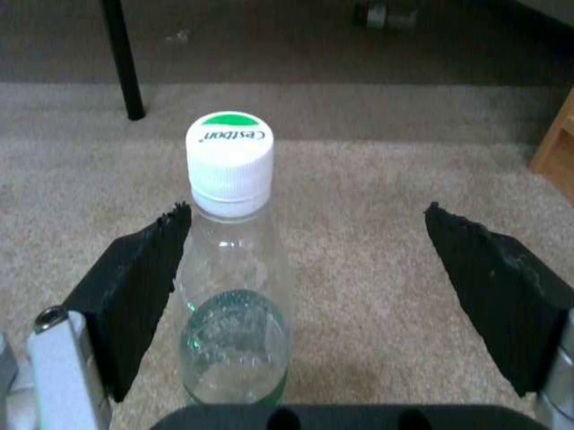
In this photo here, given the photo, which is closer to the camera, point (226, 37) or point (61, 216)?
point (61, 216)

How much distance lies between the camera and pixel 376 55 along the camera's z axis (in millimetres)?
687

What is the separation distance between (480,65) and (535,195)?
39.2 centimetres

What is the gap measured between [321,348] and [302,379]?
0.03 metres

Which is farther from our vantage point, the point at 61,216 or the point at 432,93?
the point at 432,93

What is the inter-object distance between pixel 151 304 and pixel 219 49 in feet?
2.20

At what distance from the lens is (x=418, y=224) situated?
1.161 ft

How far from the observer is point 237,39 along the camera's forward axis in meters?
0.72

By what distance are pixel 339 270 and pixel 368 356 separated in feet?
0.25

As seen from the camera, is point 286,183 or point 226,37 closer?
point 286,183

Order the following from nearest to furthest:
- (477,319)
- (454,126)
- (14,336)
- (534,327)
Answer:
(534,327) → (477,319) → (14,336) → (454,126)

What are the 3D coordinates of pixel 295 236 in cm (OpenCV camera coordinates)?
(1.0, 1.7, 33.8)

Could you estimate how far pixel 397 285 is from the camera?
30.0 centimetres

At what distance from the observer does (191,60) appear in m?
0.63

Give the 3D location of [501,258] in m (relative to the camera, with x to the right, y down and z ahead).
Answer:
(0.065, 0.009, 0.086)

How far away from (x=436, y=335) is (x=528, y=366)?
21.0 centimetres

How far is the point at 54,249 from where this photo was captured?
30.8 cm

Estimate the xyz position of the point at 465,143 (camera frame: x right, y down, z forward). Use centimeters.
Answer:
(29.0, -8.9, 46.7)

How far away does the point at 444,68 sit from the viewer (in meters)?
0.66

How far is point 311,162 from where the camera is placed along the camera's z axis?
1.398 ft

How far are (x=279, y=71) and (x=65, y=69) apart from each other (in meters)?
0.43

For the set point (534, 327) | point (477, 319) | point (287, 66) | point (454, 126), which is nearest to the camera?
point (534, 327)

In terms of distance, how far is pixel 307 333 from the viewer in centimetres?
26.6
